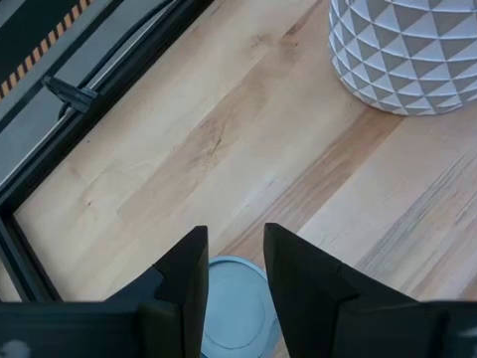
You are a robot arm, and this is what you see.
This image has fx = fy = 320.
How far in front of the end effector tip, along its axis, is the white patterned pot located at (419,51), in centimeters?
Approx. 9.5 cm
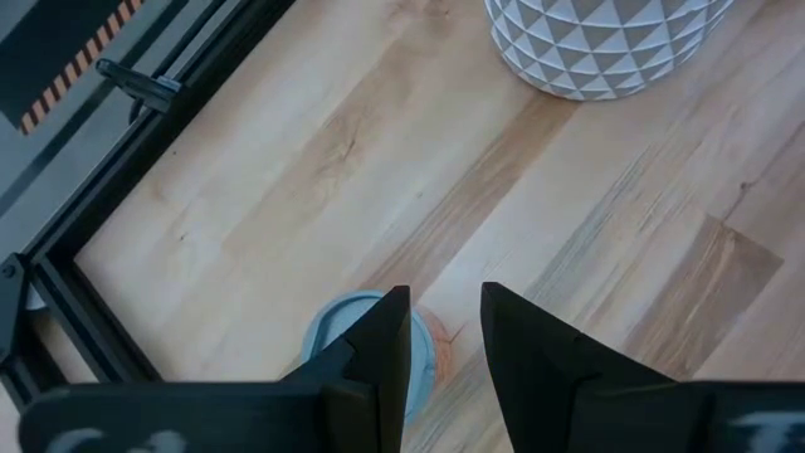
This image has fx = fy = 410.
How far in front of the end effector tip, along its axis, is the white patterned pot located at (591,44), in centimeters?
Approx. 11.8 cm
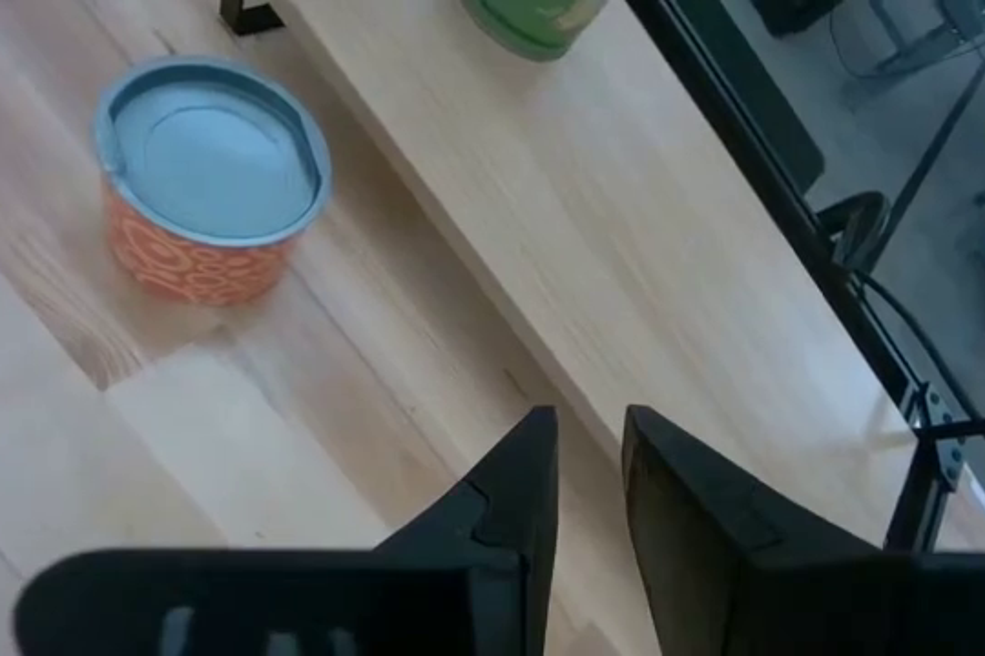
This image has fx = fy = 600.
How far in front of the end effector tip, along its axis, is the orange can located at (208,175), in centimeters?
Approx. 8.7 cm
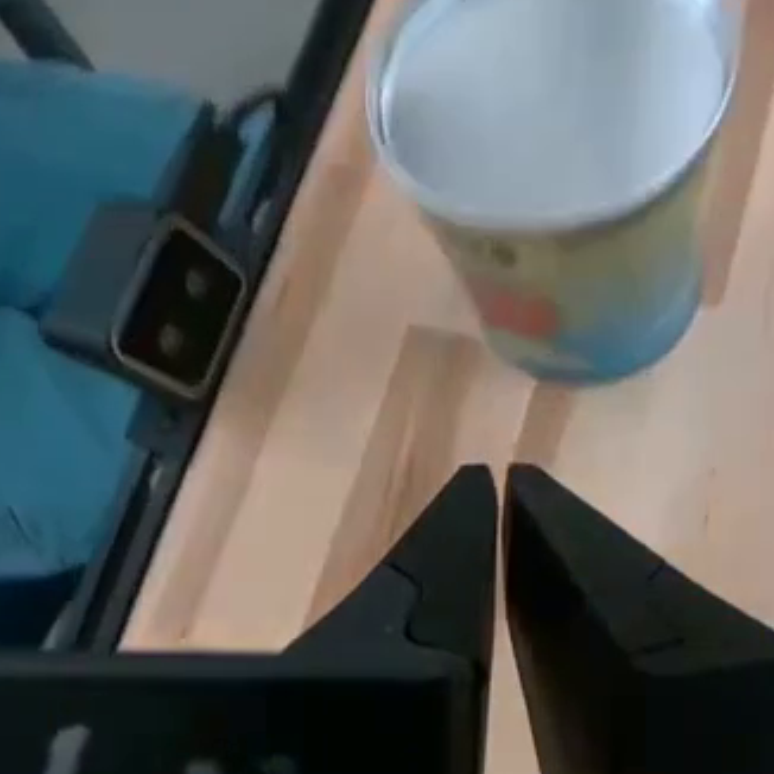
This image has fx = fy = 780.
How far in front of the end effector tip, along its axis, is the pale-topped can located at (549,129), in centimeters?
Approx. 4.7 cm
